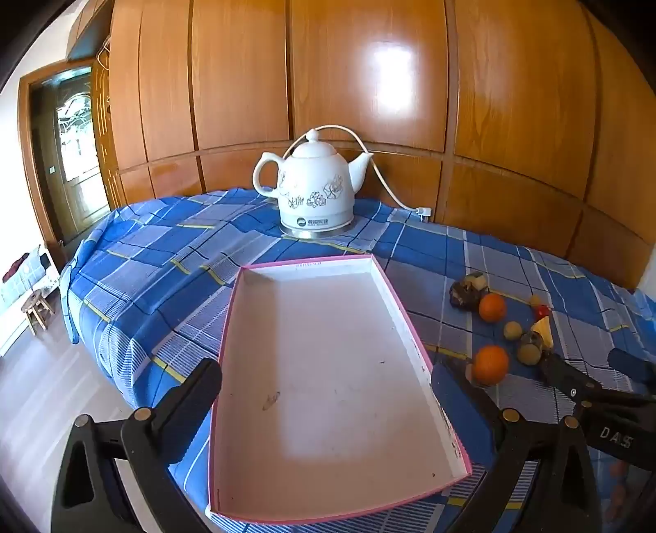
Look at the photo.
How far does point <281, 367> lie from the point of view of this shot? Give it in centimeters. Around 24.0 centimeters.
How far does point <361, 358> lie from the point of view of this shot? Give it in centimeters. Around 24.8 centimeters.
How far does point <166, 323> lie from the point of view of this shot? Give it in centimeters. Around 27.5 centimeters.
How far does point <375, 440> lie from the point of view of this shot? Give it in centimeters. Around 17.8 centimeters.
